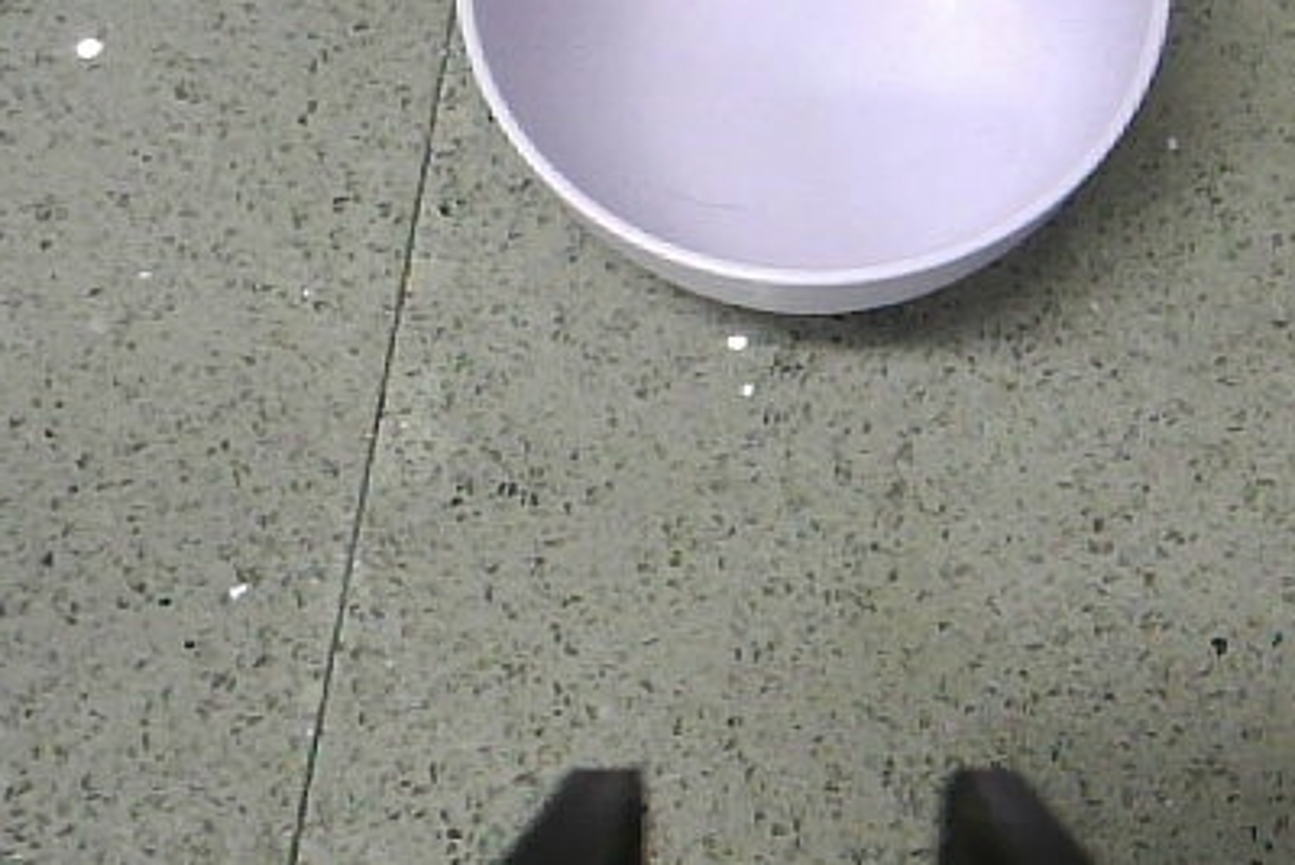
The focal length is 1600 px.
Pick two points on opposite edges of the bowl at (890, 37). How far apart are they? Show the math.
Real size ≈ 12.9 cm
Edges: (464, 37), (1163, 37)
Size in the image = 1163 − 464 = 699 px
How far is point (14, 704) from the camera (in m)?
0.32
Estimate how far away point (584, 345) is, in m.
0.34
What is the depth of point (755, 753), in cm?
31.4
